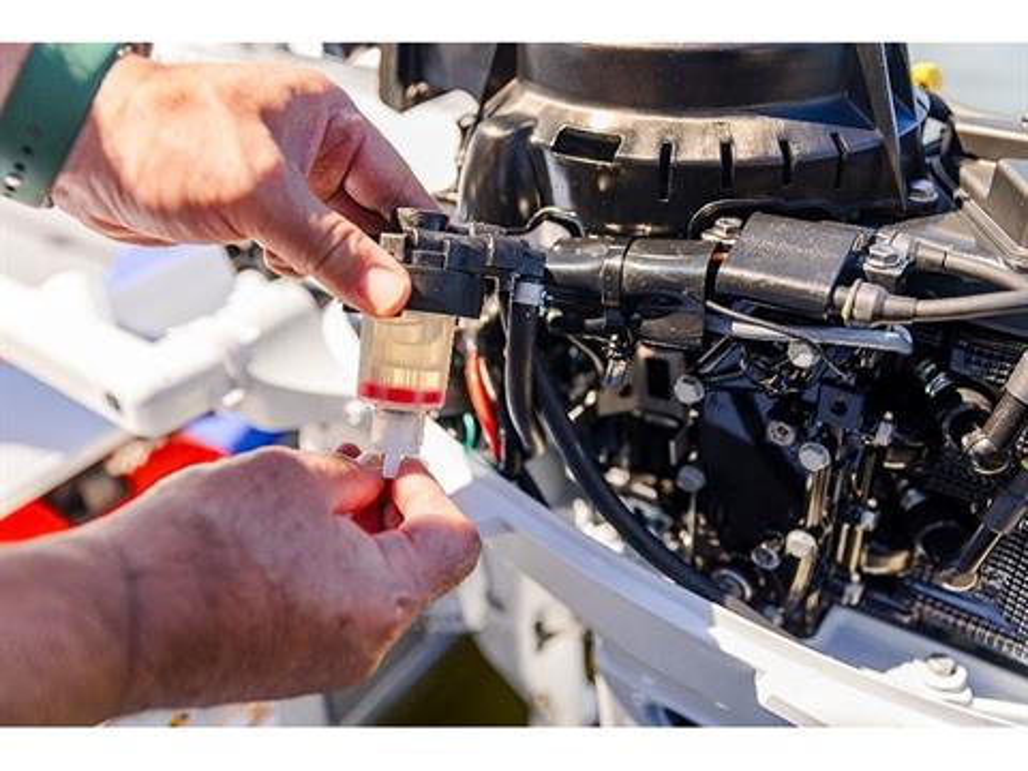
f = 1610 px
I need the width of the black rubber hose @ (615, 504).
A) 0.028 m B) 0.013 m
B
I'm curious how long the black filter connector @ (457, 262) is.
A) 0.072 m B) 0.260 m C) 0.038 m D) 0.137 m
A
Is it the black filter connector @ (457, 262) or the black rubber hose @ (615, 504) that's closer to the camera?
A) the black filter connector B) the black rubber hose
A
I want to know how far the red plastic part @ (401, 395) is from the camera.
A) 1.420 m B) 0.729 m C) 0.375 m
B
0.09 m wide hole, the clear plastic filter housing @ (403, 378) pass or not
A) No B) Yes
B
